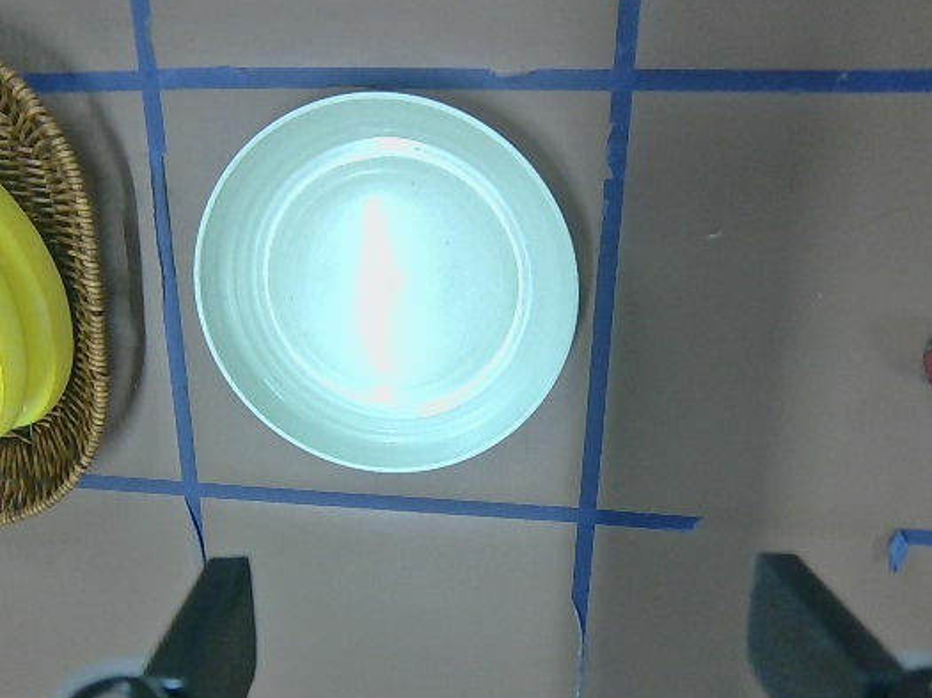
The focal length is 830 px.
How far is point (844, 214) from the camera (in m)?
0.402
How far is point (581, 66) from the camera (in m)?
0.395
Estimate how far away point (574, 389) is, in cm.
45.0
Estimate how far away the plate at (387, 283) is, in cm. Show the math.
Physical size ≈ 19.6 cm
Opposite edges: (196, 282), (577, 282)
Apparent size = 577 − 196 = 381 px
Distance from the camera = focal length × physical size / apparent size = 830 × 19.6 / 381 = 42.7 cm
